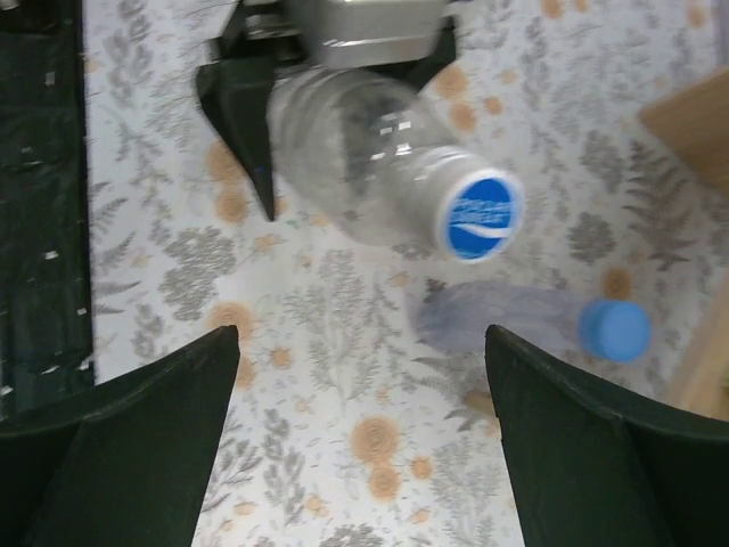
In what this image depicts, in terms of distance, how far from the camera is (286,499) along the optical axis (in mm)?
398

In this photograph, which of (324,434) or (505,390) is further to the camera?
(324,434)

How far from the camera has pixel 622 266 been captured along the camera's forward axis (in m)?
0.495

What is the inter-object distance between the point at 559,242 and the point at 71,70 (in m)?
0.490

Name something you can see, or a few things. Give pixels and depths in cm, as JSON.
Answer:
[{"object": "blue cap", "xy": [481, 213], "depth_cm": 12.6}]

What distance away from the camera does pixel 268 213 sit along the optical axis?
0.263 meters

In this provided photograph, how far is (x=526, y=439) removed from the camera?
111mm

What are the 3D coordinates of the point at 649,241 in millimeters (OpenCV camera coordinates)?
(325, -43, 505)

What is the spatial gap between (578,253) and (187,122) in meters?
0.413

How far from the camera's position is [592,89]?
497 millimetres

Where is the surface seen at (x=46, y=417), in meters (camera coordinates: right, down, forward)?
(-0.053, 0.023, 0.074)

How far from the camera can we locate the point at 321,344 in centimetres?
41.2

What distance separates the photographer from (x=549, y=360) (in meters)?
0.110

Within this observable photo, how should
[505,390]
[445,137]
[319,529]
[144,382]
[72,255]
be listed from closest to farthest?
[144,382] < [505,390] < [445,137] < [72,255] < [319,529]

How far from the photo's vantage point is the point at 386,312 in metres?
0.428

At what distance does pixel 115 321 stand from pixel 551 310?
338 millimetres

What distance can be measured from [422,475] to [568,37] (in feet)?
1.622

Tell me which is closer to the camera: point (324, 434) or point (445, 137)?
point (445, 137)
